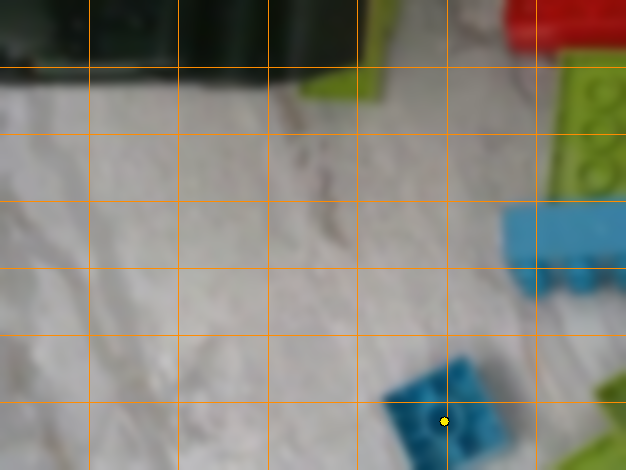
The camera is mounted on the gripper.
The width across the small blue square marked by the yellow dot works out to 32 mm.
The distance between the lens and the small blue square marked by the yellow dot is 278 mm.
